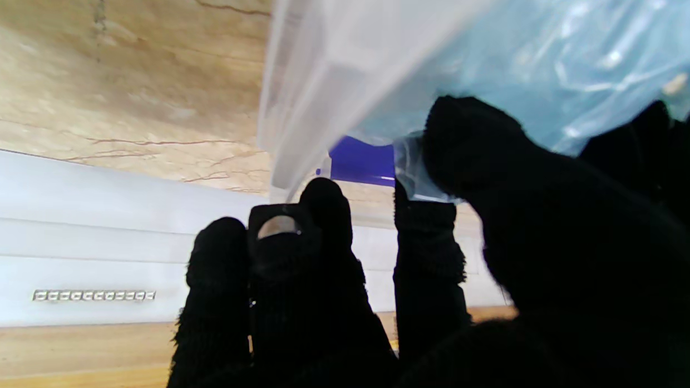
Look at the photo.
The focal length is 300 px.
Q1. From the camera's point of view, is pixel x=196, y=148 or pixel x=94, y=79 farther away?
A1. pixel x=196, y=148

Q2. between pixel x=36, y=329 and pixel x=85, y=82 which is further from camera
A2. pixel x=36, y=329

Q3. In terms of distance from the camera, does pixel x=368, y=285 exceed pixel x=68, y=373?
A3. yes

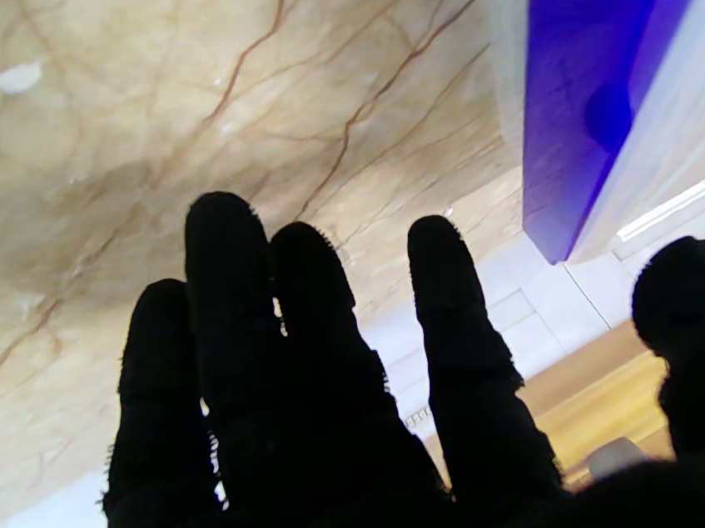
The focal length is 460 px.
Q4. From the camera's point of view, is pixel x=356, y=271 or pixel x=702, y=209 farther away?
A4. pixel x=702, y=209

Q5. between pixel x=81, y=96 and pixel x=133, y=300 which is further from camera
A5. pixel x=133, y=300

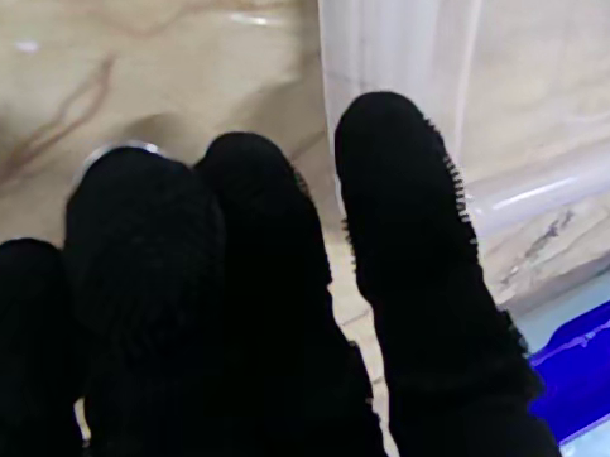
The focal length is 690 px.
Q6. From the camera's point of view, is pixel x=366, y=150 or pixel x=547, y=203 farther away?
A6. pixel x=547, y=203

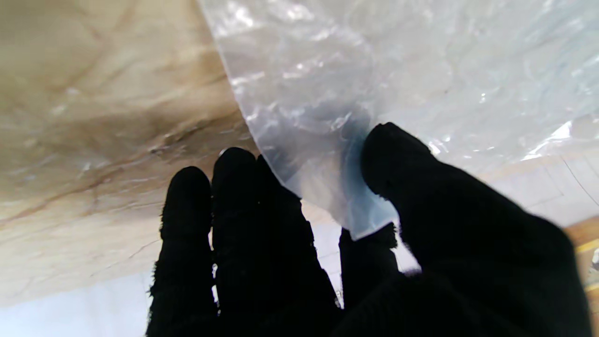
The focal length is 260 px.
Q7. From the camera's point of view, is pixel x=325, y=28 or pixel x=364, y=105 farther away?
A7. pixel x=364, y=105

